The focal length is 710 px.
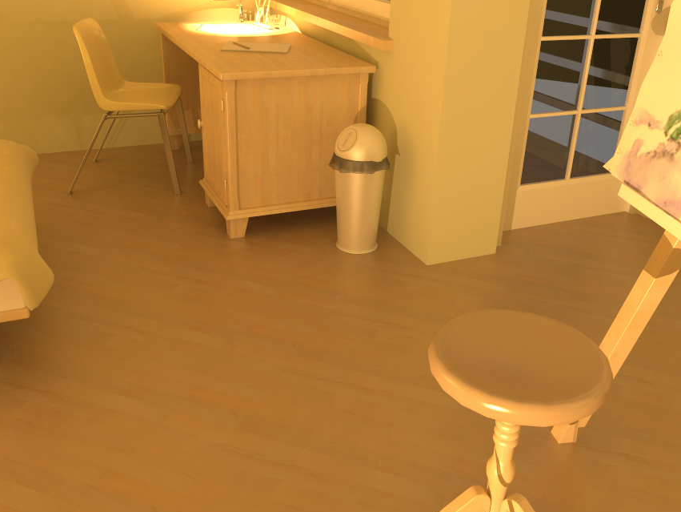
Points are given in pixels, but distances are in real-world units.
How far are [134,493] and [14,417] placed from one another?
0.49 meters

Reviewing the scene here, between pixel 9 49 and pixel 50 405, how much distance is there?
2.48 metres

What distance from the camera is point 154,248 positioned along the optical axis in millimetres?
2984

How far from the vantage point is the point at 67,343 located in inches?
91.8

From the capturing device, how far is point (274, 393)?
212 centimetres

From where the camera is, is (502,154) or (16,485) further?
(502,154)

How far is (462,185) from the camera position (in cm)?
283

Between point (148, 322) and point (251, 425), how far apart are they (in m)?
0.67

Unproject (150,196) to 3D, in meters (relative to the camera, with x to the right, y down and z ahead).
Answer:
(-0.94, -0.29, 3.51)

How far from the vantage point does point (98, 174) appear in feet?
12.4

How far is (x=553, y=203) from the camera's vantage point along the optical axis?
3.32m

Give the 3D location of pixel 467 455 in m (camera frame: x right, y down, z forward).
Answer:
(0.34, 0.53, 1.90)

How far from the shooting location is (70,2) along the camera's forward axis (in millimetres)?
3788

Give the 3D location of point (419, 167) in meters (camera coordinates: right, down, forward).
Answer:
(0.32, -0.36, 2.86)

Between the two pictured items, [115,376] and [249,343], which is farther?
[249,343]

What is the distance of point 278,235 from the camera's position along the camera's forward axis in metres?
3.15

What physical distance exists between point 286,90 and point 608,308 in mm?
1542

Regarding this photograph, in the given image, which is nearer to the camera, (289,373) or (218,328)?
(289,373)

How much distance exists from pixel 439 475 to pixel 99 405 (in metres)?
0.98

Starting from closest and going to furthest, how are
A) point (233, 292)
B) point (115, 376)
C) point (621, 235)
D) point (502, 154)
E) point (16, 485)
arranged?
1. point (16, 485)
2. point (115, 376)
3. point (233, 292)
4. point (502, 154)
5. point (621, 235)

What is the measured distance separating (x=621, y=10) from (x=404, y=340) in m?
1.80

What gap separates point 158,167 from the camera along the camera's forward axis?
154 inches

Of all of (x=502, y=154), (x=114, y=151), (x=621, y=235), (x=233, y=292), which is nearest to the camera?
(x=233, y=292)
